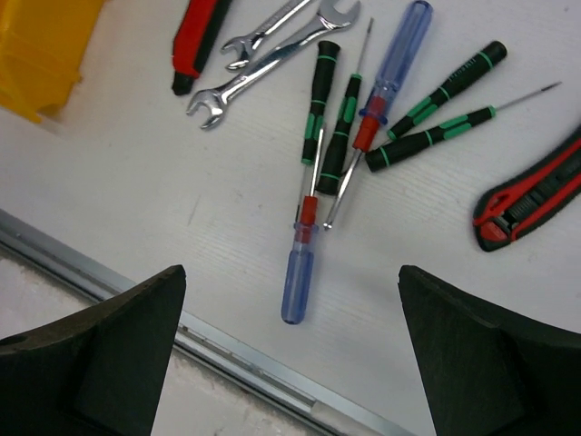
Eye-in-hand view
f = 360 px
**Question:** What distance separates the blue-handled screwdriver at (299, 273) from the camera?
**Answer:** ~0.281 m.

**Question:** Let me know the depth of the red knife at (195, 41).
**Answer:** ~0.307 m.

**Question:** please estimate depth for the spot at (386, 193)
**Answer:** ~0.280 m.

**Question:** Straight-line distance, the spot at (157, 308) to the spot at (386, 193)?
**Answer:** ~0.205 m.

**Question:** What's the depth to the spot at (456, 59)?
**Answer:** ~0.270 m.

